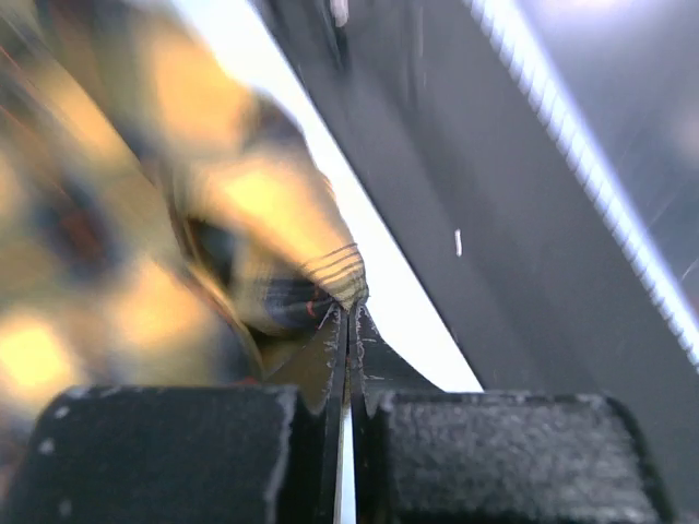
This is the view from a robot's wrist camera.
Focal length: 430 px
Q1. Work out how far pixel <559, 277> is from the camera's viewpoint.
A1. 10.5 inches

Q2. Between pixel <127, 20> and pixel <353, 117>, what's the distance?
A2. 5.7 inches

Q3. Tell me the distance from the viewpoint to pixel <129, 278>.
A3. 10.4 inches

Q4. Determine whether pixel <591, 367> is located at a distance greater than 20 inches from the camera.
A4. no

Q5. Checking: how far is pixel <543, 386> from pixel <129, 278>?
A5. 10.6 inches

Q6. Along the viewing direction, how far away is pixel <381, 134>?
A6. 10.8 inches

